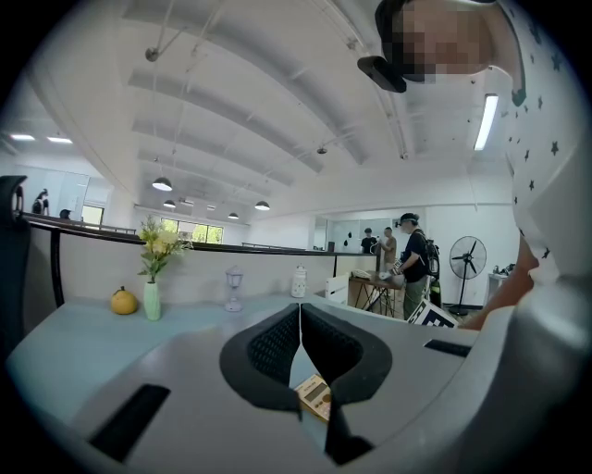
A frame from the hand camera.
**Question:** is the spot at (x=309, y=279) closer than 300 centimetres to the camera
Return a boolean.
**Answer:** true

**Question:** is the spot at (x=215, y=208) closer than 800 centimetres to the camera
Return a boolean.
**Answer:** true

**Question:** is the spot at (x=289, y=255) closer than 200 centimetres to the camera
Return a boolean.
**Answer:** true

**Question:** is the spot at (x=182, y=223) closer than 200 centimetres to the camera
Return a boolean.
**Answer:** false

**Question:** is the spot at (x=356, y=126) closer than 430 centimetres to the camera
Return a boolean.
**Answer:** true

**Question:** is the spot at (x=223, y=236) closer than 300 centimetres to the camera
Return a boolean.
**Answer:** false

